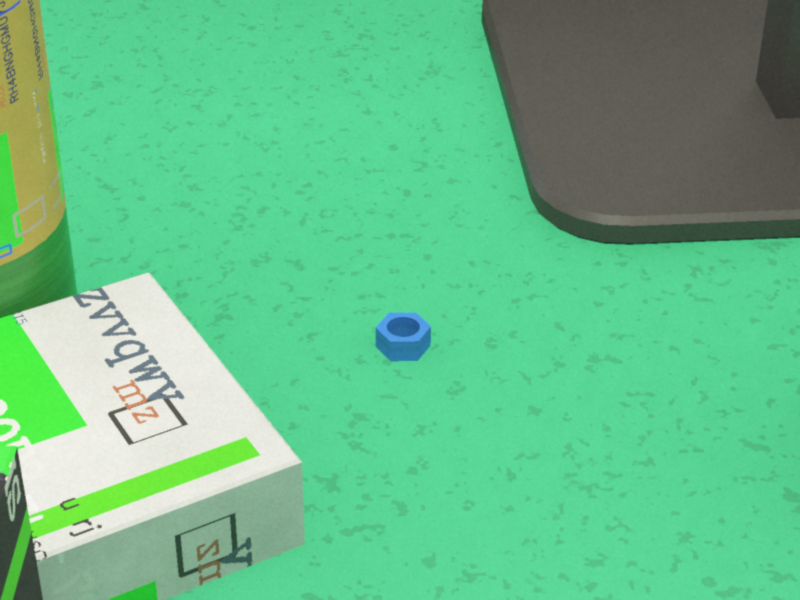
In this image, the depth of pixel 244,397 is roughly 384mm.
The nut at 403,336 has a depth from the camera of 448mm.
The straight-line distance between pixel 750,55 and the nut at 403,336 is 187mm.
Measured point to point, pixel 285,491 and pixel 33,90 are 113mm apart.
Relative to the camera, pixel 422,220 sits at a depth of 495mm.
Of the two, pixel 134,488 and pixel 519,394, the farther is pixel 519,394.
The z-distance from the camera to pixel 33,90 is 392mm.
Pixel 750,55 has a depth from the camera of 560mm.
